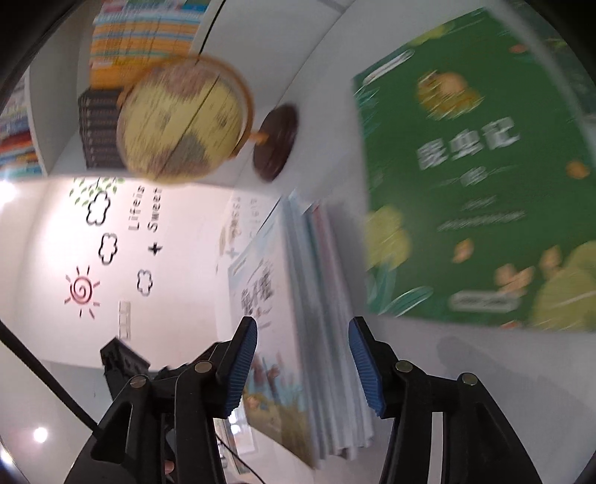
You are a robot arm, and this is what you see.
### Estimate the depth separation of the point at (283, 350) relative to the point at (415, 189).
4.7 centimeters

### closer one? the point at (217, 412) / the point at (355, 143)
The point at (217, 412)

### Which is closer to where the photo was taken from, the point at (246, 206) or the point at (167, 273)?
The point at (246, 206)

### If I'm looking through this camera, how far away is the point at (324, 173)?
22.6 centimeters

### Give me the direct distance from the point at (167, 273) to the point at (324, 173).
147.7 centimeters

